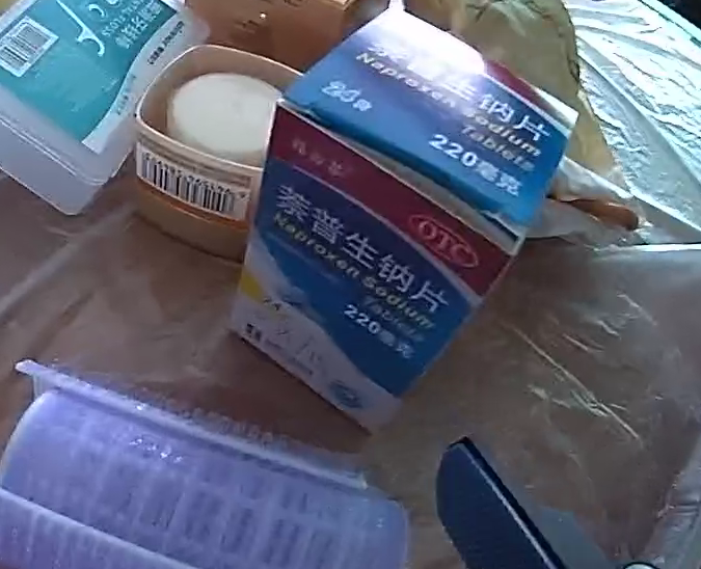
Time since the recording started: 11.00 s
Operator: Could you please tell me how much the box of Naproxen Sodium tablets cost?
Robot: I'm sorry, but I can't tell the price of the box from this photo.
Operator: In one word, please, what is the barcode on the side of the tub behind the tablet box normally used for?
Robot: Scanning
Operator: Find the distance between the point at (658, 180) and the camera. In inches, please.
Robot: About 9.9 inches.
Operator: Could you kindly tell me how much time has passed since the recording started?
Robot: 11.00 s have passed since the recording started.
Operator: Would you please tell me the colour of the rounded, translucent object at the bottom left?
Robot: The rounded, translucent object is purple.
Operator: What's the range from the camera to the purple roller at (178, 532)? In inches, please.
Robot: About 3.7 inches.
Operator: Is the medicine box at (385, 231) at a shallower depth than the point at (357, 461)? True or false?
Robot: True.
